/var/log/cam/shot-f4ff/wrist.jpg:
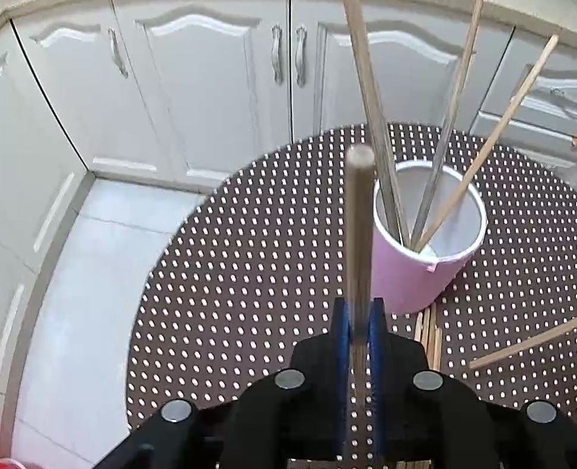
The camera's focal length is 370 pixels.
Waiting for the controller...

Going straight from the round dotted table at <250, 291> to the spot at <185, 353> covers 7.9 cm.
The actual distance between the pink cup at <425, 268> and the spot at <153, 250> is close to 106.1 cm.
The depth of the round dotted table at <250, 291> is 31.6 cm.
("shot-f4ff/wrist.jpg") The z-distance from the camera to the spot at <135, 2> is 59.7 cm.
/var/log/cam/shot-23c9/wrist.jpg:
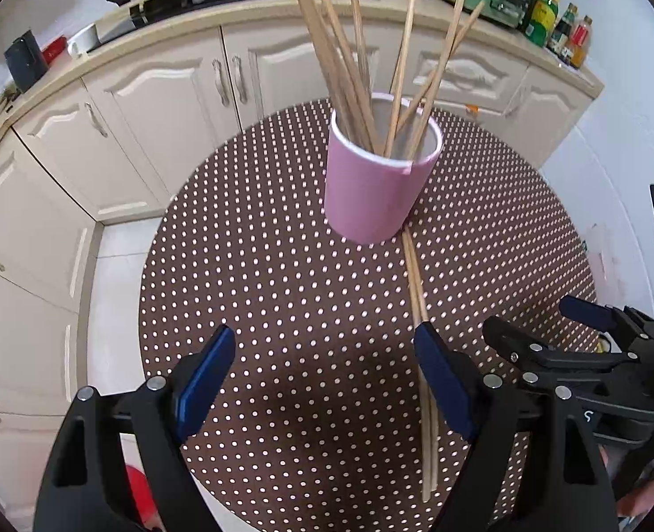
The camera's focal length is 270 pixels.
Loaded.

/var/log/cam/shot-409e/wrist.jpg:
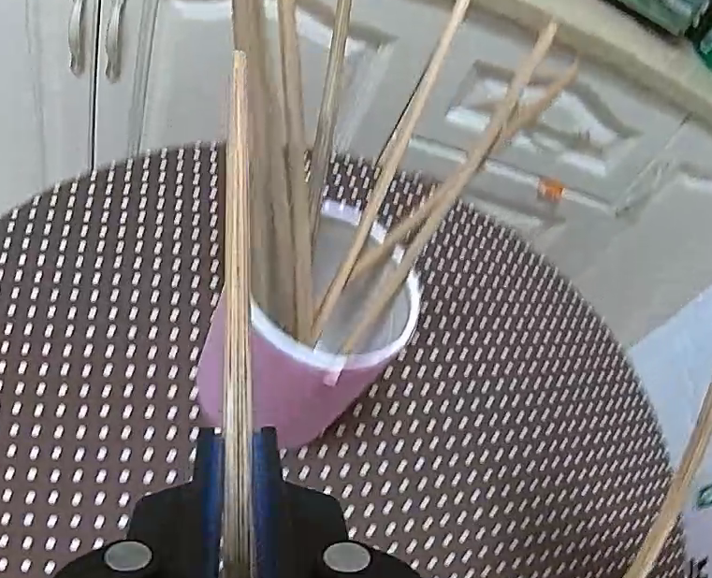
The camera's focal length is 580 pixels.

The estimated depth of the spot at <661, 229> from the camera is 93.7 cm.
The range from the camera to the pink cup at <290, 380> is 22.2 cm.
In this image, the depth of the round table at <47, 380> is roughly 26.7 cm.
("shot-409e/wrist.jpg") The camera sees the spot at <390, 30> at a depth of 63.0 cm.
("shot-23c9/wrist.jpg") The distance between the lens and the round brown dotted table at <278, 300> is 22.7 cm.
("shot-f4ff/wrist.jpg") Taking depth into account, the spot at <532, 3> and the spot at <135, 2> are 77.6 cm apart.
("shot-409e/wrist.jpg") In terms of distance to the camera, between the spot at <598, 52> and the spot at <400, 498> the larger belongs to the spot at <598, 52>.
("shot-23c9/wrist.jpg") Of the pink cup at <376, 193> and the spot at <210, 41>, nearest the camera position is the pink cup at <376, 193>.
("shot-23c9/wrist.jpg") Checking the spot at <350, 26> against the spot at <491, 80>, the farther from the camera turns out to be the spot at <491, 80>.
